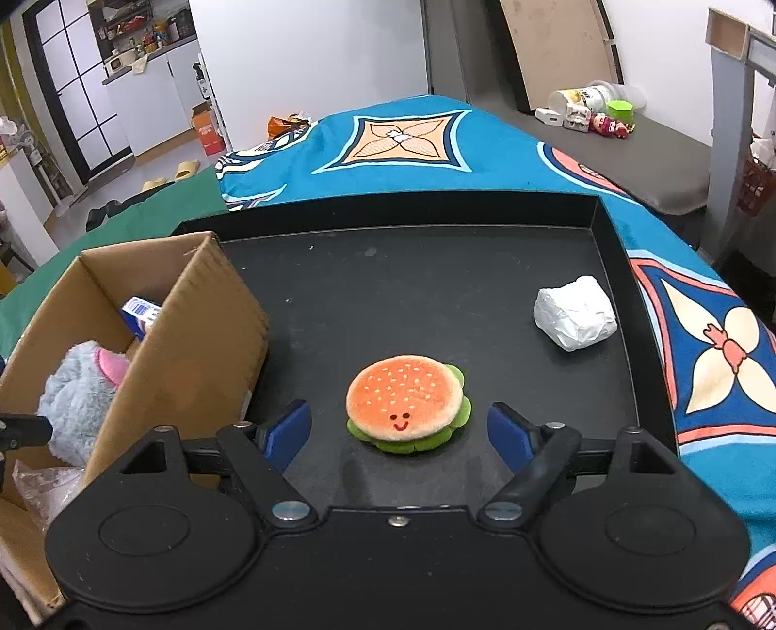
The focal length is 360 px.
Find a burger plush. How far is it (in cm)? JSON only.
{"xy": [405, 402], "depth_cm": 17.1}
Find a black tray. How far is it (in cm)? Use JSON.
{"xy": [626, 271], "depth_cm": 20.8}
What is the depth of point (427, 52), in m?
1.292
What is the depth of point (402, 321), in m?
0.242
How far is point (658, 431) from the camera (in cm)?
15.0
